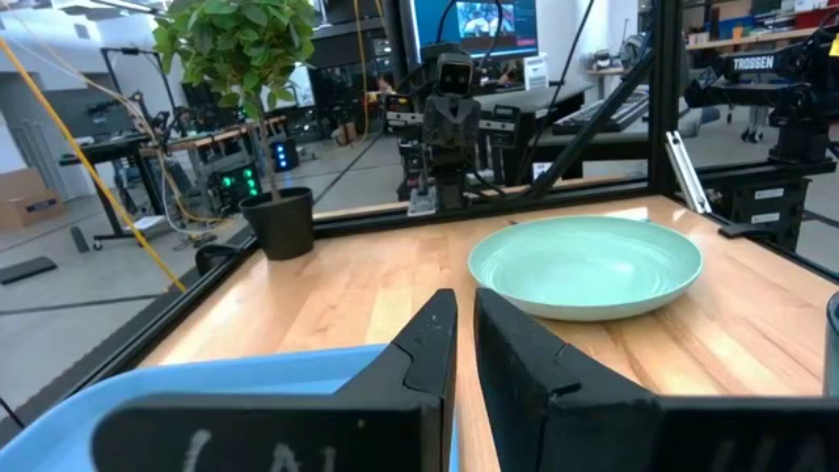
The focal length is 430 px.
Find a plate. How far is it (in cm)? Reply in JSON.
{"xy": [578, 268], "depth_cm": 51.2}
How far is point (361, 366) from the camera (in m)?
0.382
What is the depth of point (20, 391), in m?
1.983
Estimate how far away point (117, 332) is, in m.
2.391
